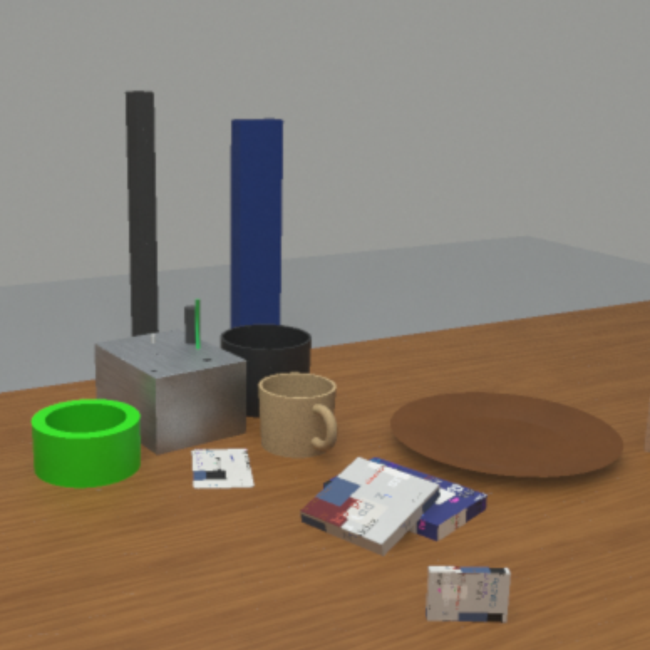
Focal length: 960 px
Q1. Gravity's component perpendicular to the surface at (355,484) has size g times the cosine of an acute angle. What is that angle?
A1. Approximately 16°.

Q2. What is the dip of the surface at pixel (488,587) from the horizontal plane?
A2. Approximately 90°.

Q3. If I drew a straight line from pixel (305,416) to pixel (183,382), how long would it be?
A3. Approximately 12.3 centimetres.

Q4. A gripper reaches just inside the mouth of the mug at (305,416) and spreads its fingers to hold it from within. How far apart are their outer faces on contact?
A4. Approximately 7.0 centimetres.

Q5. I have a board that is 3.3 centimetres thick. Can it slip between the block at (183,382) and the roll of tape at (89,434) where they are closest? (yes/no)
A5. No.

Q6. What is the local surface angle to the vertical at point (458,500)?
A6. Approximately 89°.

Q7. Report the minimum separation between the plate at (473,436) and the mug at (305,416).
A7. Approximately 5.9 centimetres.

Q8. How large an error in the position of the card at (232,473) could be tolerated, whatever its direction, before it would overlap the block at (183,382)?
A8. Approximately 1.0 centimetres.

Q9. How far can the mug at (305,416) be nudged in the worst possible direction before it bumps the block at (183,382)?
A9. Approximately 1.9 centimetres.

